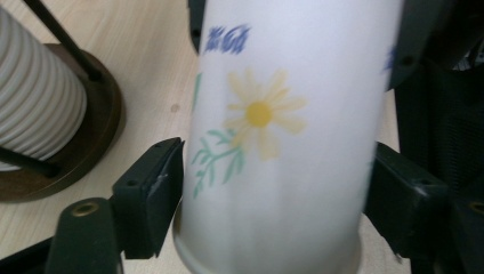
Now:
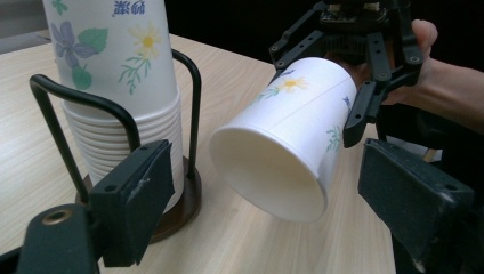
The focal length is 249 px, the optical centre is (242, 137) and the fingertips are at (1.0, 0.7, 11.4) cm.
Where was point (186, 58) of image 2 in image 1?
out of view
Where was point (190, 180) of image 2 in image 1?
[96, 84]
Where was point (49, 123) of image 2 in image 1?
out of view
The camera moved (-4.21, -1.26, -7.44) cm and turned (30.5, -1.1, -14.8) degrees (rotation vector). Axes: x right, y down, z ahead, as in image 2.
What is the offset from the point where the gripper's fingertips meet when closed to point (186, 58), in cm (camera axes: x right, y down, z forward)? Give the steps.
In image 1: out of view, so can't triangulate
Depth ≈ 17.9 cm
Right of the camera = (x − centre x) × depth ÷ focal length = (186 − 242) × 17.9 ÷ 249 = -4.0 cm
Down from the camera = (y − centre y) × depth ÷ focal length = (58 − 137) × 17.9 ÷ 249 = -5.7 cm
From the fingertips = (right, down, depth) − fingertips = (-4.0, -5.7, 17.9) − (1.0, 0.7, 11.4) = (-5.0, -6.4, 6.5) cm
Between the fingers? no
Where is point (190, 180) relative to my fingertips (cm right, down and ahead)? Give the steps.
In image 1: (96, 84)
Lens distortion: small
Corrected for the turn = (96, 84) rotated by (-30.5, 1.1, 14.8) degrees = (104, 183)
Shift in x = 104 − 190 = -86 px
Pixels from centre = 104 − 242 = -138 px
Depth = (focal length × move right − pixels from centre × move ahead) ÷ shift = (249 × (-4.21) − (-138) × (-7.44)) ÷ (-86) = (-1048.29 − 1026.72) ÷ (-86) = -2075.01 ÷ (-86) = 24.1 cm
Right of the camera = (x − centre x) × depth ÷ focal length = (190 − 242) × 24.1 ÷ 249 = -5.0 cm
Down from the camera = (y − centre y) × depth ÷ focal length = (180 − 137) × 24.1 ÷ 249 = 4.2 cm
From the fingertips = (right, down, depth) − fingertips = (-5.0, 4.2, 24.1) − (1.0, 0.7, 11.4) = (-6.0, 3.5, 12.7) cm
Between the fingers? no
